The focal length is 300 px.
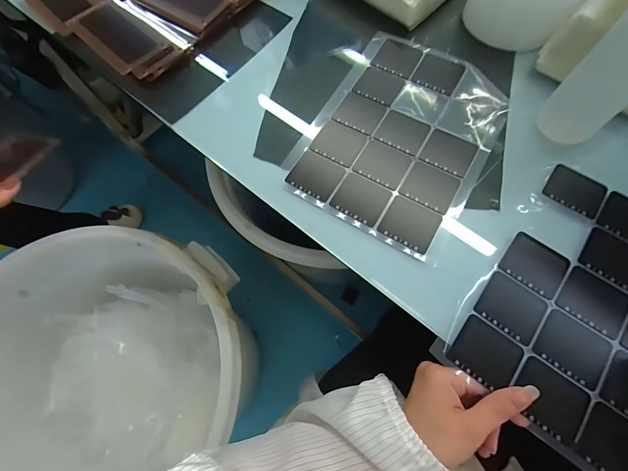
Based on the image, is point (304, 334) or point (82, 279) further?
point (304, 334)

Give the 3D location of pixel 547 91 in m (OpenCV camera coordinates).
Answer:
(0.280, -0.173, 0.359)

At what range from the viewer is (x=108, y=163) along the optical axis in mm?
1187

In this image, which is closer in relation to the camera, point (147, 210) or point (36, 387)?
point (36, 387)

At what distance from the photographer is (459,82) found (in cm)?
38.7

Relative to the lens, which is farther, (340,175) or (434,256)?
(340,175)

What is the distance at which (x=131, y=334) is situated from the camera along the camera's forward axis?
23.62 inches

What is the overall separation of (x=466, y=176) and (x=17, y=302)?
0.803m

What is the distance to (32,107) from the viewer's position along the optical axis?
4.399 feet

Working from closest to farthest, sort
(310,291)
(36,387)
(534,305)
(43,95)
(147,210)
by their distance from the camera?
(534,305)
(36,387)
(310,291)
(147,210)
(43,95)

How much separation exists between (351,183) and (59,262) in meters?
0.641

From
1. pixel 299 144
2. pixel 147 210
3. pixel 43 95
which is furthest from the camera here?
pixel 43 95

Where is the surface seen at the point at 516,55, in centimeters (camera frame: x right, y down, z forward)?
(27.9, -24.8, 41.2)

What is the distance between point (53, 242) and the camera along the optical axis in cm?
60.0

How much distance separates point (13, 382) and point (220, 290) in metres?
0.465

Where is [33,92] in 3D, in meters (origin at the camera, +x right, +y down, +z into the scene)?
(-1.278, -0.651, 1.364)

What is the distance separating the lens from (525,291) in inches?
11.45

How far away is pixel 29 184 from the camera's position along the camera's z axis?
1.025 metres

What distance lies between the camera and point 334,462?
26.3 cm

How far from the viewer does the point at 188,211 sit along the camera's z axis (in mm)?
1212

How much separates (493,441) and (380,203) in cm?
24.0

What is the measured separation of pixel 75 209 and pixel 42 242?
641 mm

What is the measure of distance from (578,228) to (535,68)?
0.724 feet
